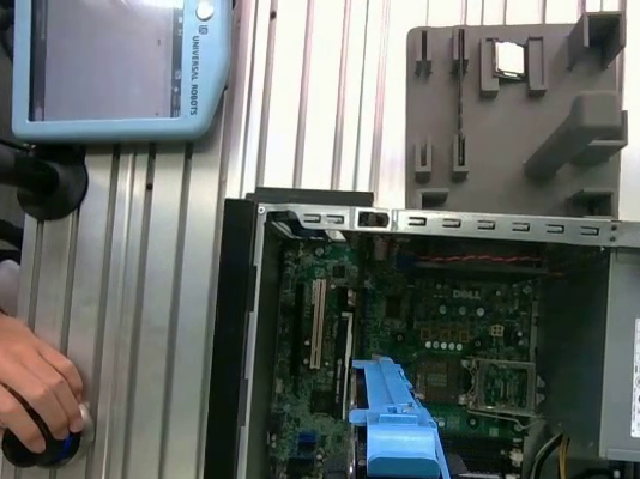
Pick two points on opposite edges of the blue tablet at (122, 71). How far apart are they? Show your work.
Real size ~ 22.7 cm
Edges: (13, 71), (227, 71)
Size in pixels = 227 - 13 = 214 px
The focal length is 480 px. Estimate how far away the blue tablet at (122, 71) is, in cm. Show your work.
Depth = focal length * real size / size in pixels = 480 * 22.7 / 214 = 50.9 cm
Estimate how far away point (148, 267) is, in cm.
50.2
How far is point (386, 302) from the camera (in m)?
0.463
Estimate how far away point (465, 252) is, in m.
0.318
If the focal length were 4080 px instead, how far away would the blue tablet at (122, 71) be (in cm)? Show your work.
Depth = focal length * real size / size in pixels = 4080 * 22.7 / 214 = 432.8 cm
